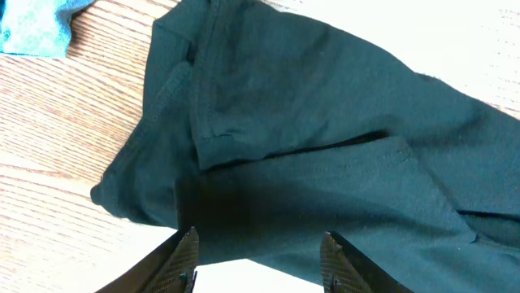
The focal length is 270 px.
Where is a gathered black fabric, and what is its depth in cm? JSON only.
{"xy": [298, 141], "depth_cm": 19.1}
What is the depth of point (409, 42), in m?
0.18
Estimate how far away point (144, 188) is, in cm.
20.8
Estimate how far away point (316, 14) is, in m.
0.18
